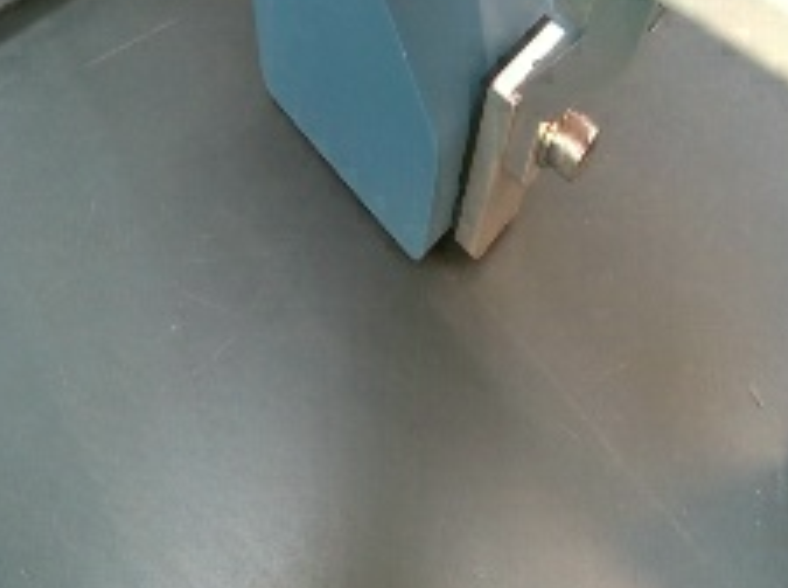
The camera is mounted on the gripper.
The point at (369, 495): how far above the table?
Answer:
0.0 inches
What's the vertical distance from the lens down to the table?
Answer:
4.7 inches
